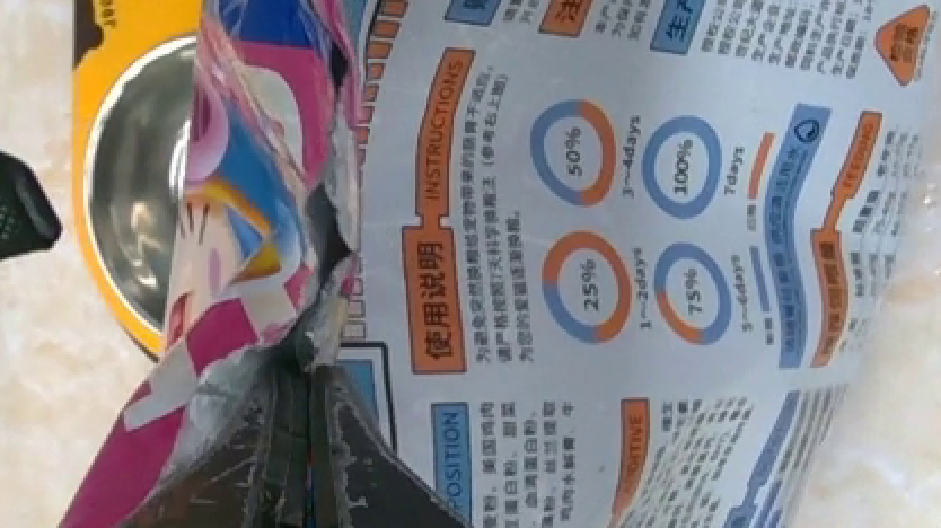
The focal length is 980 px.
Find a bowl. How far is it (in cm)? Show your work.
Position in the image: (136, 143)
Edge pixels: (120, 299), (146, 52)
Size in the image = sqrt((146 - 120)**2 + (299 - 52)**2) = 248 px
Actual size ~ 11.3 cm
Distance from the camera = focal length * actual size / size in the image = 980 * 11.3 / 248 = 44.7 cm
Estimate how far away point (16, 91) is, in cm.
52.2
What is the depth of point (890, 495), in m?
0.359
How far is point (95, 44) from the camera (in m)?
0.440
